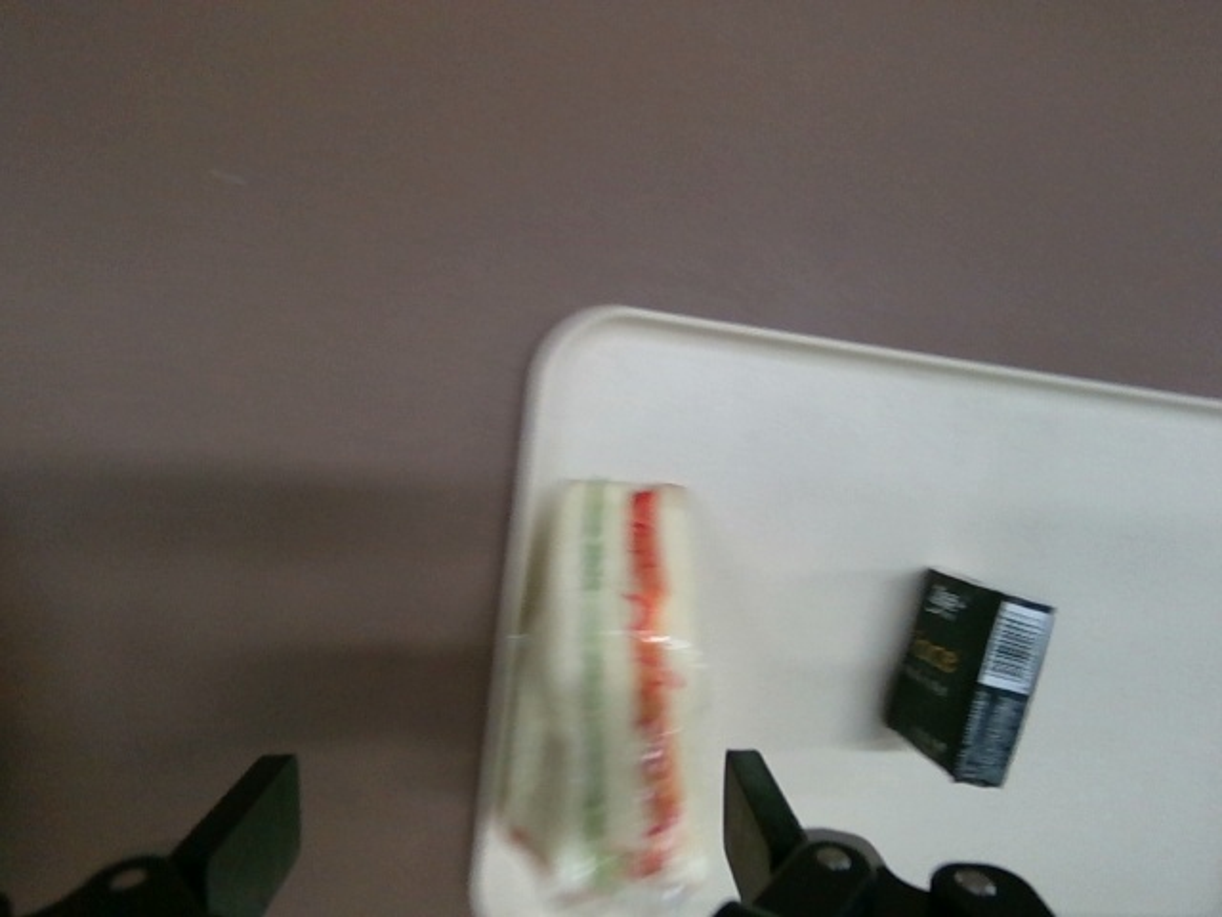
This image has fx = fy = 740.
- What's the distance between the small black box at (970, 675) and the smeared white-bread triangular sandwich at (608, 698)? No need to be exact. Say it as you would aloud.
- fourteen centimetres
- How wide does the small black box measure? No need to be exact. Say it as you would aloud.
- five centimetres
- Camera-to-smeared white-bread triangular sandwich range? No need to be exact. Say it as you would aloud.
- twenty-four centimetres
